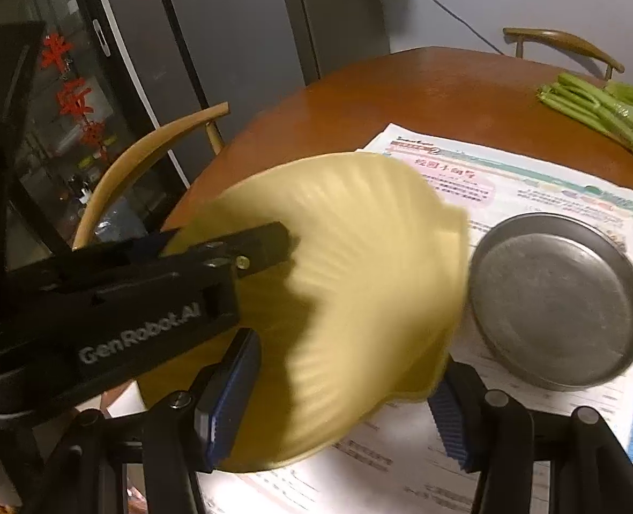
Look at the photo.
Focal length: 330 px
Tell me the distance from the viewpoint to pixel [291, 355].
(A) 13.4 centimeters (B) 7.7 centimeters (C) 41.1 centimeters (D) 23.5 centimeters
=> A
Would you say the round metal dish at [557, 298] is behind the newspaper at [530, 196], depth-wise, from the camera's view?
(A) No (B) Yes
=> A
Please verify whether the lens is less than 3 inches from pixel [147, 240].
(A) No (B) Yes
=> A
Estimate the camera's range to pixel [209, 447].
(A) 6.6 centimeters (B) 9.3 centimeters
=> A
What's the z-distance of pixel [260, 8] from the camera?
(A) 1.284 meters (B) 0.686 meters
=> B
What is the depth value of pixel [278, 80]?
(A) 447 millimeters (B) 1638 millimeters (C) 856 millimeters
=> C
